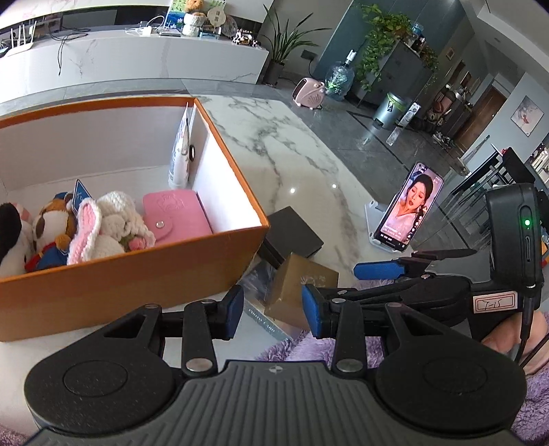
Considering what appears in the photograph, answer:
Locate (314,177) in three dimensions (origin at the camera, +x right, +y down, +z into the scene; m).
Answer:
(0.073, -0.094, 0.460)

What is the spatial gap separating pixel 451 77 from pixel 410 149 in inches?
90.06

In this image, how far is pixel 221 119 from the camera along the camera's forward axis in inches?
18.06

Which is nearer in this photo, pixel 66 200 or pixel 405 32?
pixel 66 200

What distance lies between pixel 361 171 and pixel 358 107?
4.108 feet

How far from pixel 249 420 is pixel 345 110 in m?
2.370

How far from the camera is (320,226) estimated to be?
38.5 centimetres

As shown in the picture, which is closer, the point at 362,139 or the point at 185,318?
the point at 185,318

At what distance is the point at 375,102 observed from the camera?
2268 mm

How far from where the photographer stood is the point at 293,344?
24.0cm

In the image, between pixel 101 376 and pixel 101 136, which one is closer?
pixel 101 376

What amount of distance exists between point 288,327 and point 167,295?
0.124 meters

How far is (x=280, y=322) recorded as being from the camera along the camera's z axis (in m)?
0.252

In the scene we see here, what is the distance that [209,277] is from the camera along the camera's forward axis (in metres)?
0.215

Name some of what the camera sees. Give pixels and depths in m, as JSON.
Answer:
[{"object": "white pouch", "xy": [180, 151], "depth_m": 0.266}, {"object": "orange bin", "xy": [137, 274], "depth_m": 0.157}, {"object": "knitted white-and-pink rabbit", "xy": [106, 230], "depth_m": 0.175}, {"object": "blue tag", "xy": [80, 197], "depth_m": 0.186}, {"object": "pink snap wallet", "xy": [175, 216], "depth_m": 0.270}]

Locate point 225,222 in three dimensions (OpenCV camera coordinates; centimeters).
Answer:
(-4.9, -0.7, 25.5)

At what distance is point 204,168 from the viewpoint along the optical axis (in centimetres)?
27.8

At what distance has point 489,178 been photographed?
65.34 inches
